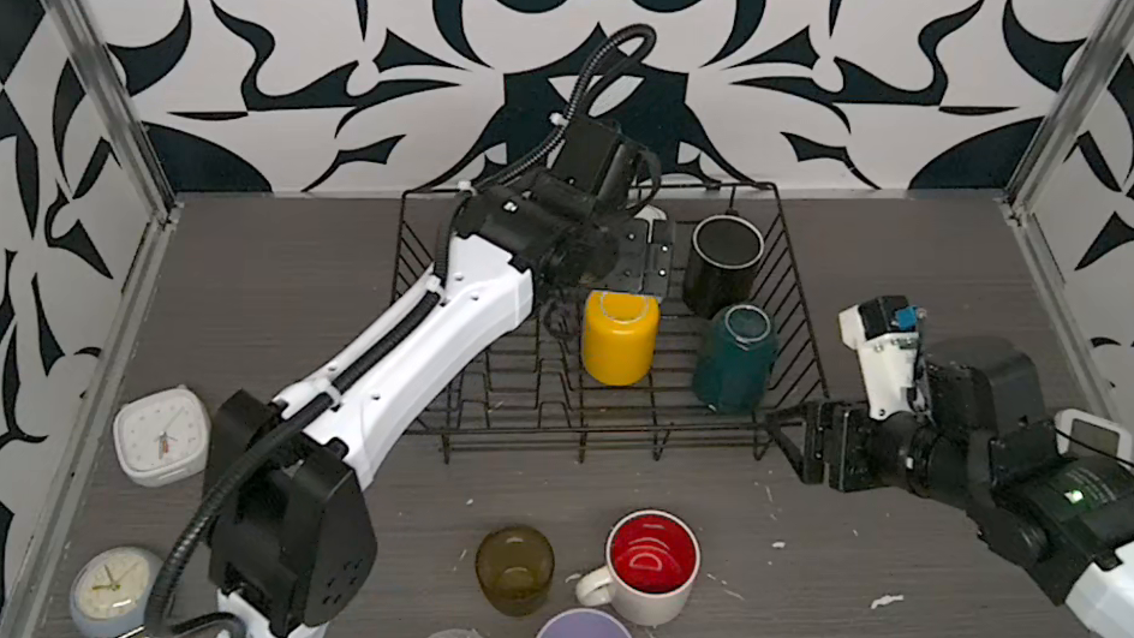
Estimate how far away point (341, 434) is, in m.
0.51
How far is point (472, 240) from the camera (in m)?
0.61
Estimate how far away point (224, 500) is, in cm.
44.3
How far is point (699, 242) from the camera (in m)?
1.02
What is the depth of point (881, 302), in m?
0.69
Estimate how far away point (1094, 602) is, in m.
0.52
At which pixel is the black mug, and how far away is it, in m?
(727, 251), 1.018 m
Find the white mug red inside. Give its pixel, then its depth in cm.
(652, 564), 89.6 cm
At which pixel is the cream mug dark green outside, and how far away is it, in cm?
(740, 339), 92.1 cm
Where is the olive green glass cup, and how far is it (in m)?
(514, 567), 0.895 m
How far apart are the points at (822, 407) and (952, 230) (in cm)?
66.1
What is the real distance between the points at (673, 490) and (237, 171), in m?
0.72
